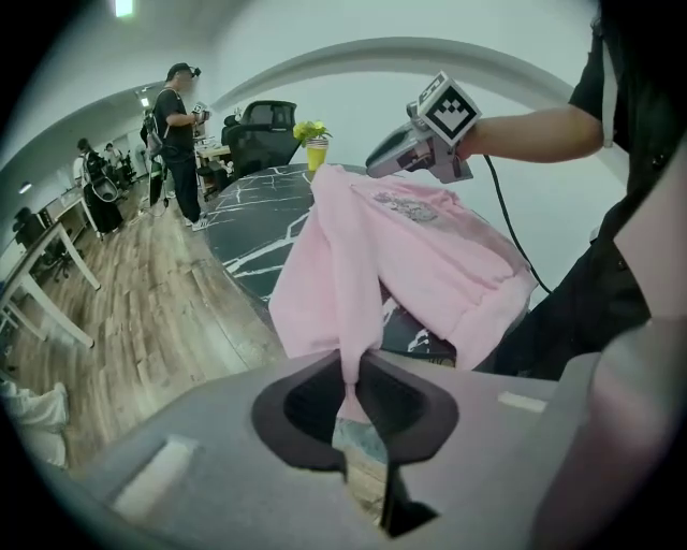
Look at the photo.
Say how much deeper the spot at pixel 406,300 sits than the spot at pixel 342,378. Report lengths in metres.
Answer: 0.055 m behind.
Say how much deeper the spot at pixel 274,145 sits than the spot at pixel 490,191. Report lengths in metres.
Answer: 0.155 m behind.
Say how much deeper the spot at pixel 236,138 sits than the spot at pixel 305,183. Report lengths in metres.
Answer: 0.240 m behind.
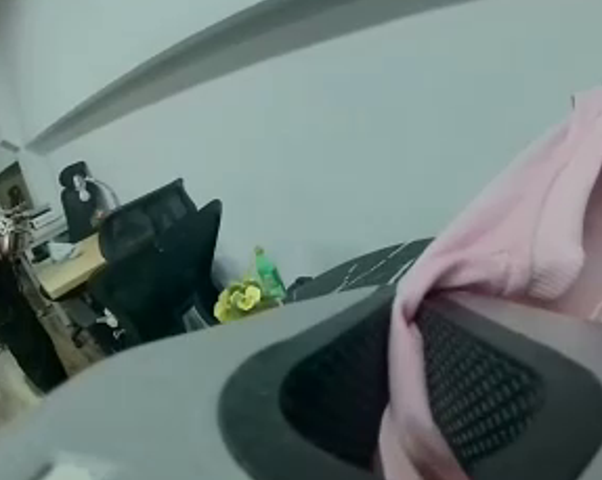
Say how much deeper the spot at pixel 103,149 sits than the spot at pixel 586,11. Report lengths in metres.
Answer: 1.649 m behind.
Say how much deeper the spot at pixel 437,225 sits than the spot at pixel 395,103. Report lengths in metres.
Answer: 0.166 m behind.
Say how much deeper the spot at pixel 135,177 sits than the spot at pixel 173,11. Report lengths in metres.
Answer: 0.986 m behind.
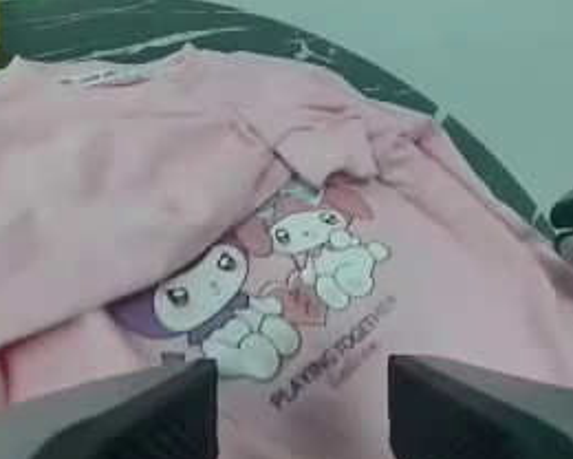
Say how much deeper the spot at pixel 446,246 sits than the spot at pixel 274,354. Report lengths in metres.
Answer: 0.080 m behind.
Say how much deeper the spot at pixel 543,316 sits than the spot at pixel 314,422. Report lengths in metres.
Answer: 0.064 m behind.
